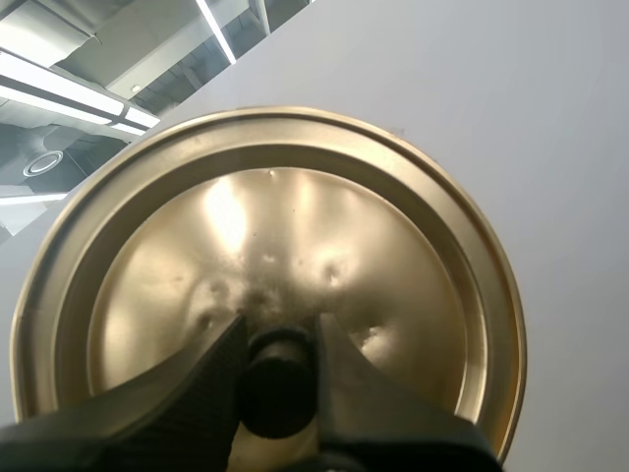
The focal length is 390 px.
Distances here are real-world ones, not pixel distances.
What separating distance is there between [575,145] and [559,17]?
4.61 inches

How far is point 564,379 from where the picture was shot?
0.347m

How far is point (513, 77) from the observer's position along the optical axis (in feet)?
1.131

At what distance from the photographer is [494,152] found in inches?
13.39

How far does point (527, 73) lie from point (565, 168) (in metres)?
0.093

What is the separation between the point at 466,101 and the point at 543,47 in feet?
0.287

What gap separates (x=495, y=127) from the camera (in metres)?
0.341

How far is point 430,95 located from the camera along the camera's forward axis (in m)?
0.342

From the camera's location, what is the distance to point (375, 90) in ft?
1.114

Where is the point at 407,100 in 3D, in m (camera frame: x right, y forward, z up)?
(0.079, 0.341, 0.116)

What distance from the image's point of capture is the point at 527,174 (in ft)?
1.121

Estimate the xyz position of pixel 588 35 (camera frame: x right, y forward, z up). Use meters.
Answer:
(0.244, 0.344, 0.176)

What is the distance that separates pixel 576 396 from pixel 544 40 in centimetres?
32.6

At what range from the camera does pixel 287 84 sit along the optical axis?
1.094ft
